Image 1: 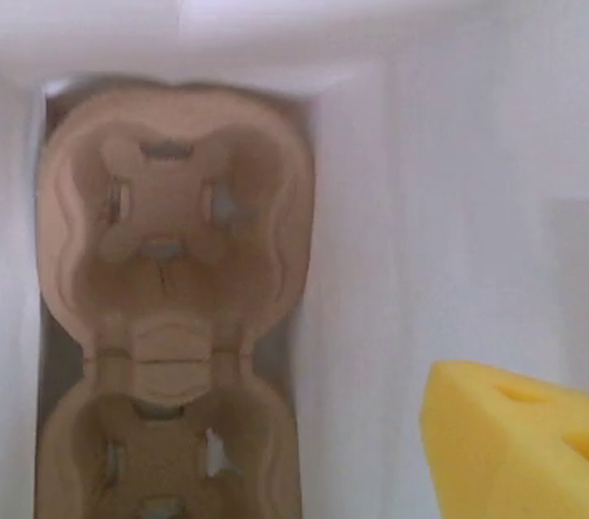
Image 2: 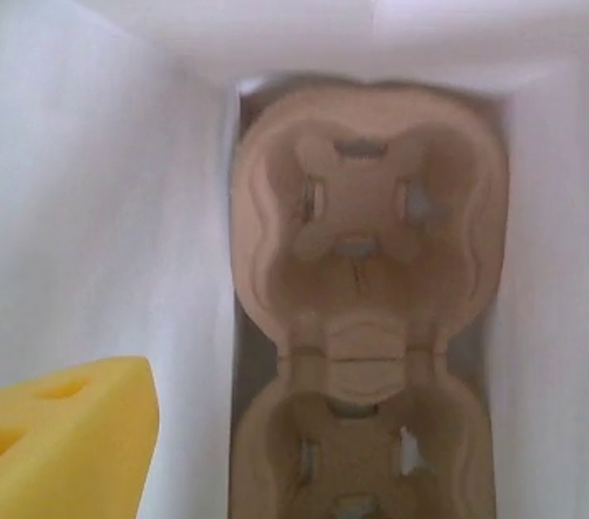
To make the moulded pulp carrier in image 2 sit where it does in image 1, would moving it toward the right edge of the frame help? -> no
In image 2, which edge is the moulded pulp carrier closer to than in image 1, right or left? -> right
